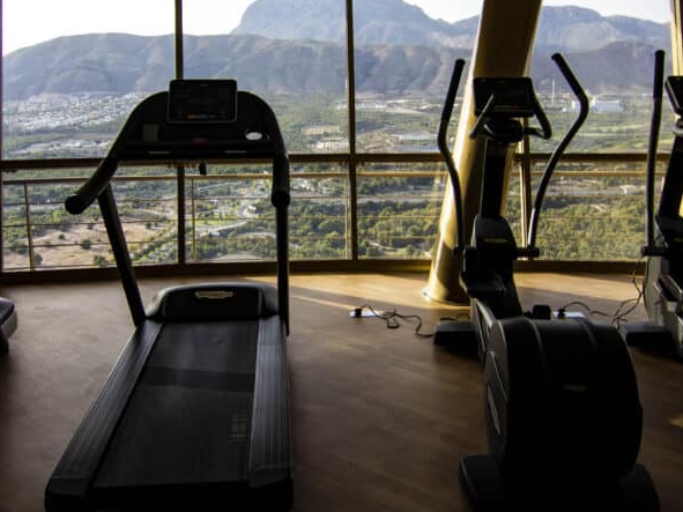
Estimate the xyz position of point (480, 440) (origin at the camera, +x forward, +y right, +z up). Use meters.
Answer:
(2.84, 0.58, -0.78)

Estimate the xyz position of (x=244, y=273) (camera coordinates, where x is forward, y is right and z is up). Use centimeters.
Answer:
(541, -79, -14)

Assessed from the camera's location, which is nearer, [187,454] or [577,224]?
[187,454]

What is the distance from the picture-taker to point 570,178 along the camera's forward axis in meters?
5.41

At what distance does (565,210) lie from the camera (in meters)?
5.45

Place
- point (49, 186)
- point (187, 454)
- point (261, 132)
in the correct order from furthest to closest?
point (49, 186), point (261, 132), point (187, 454)

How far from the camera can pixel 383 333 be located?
4120 mm

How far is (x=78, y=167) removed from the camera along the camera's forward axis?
17.1ft

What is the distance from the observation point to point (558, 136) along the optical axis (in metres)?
5.37

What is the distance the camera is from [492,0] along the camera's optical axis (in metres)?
4.42

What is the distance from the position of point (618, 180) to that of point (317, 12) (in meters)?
2.79

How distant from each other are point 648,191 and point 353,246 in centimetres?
257

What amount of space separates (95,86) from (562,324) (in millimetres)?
4488

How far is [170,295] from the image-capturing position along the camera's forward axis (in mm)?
3853

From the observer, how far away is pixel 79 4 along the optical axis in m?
5.18

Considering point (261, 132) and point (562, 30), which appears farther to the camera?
point (562, 30)

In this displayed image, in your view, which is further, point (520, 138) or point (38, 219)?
point (38, 219)

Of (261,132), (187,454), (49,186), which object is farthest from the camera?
(49,186)

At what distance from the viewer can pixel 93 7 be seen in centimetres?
520

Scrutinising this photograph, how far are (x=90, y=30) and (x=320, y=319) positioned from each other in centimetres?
302

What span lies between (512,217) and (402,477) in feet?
11.0

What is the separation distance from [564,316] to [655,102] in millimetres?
1407

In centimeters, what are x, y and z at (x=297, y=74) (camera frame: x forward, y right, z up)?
(547, -36, 150)
